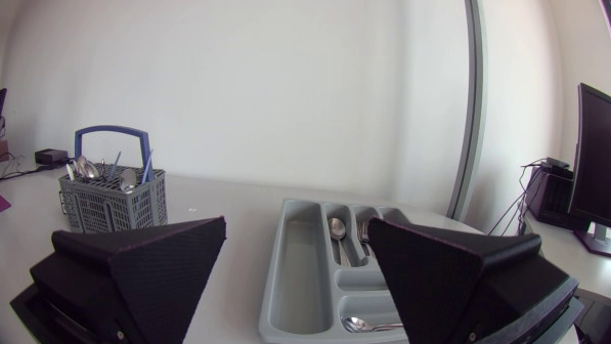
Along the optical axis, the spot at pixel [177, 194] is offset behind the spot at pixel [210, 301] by 34.8 cm.
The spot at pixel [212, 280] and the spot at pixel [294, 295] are 12.8 cm apart.
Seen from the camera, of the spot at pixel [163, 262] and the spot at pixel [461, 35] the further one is the spot at pixel [461, 35].
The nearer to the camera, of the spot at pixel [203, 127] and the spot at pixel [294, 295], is the spot at pixel [294, 295].
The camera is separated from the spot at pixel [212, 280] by 31.2 cm.
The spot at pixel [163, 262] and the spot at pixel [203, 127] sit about 80.0 cm from each other.
